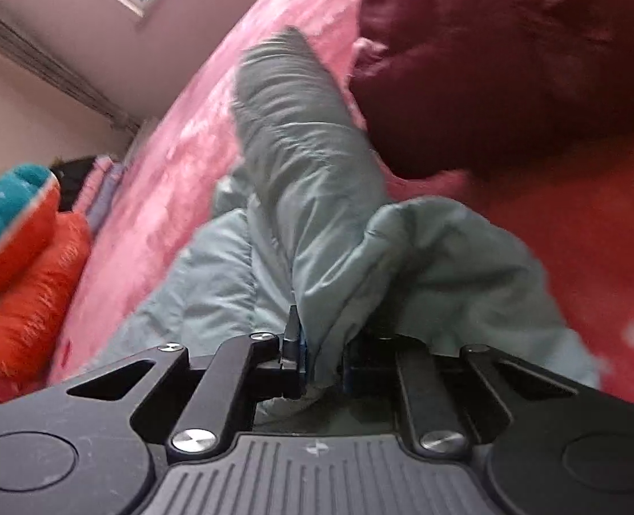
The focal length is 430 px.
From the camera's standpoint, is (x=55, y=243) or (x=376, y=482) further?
(x=55, y=243)

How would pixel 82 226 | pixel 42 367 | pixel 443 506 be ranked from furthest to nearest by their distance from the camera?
1. pixel 82 226
2. pixel 42 367
3. pixel 443 506

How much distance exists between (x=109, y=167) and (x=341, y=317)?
5.497 feet

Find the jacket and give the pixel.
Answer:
[299,173]

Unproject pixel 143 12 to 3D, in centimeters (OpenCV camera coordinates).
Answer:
(-94.6, -128.8, 185.9)

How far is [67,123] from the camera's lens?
6.930ft

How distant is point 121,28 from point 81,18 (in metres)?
0.27

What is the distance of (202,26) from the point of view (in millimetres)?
1960

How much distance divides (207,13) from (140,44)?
16.30 inches

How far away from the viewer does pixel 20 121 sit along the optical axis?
184.4cm

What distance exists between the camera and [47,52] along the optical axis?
1.86 metres

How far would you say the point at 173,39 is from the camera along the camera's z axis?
1988mm

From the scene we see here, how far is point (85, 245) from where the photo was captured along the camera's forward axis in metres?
1.06

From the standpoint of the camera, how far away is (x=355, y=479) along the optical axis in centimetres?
5.4

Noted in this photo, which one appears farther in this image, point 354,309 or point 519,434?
point 354,309

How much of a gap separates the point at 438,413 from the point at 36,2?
8.896ft

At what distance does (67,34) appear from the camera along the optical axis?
1.86 m

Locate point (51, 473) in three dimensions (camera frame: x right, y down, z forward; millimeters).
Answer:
(-39, 32, 47)
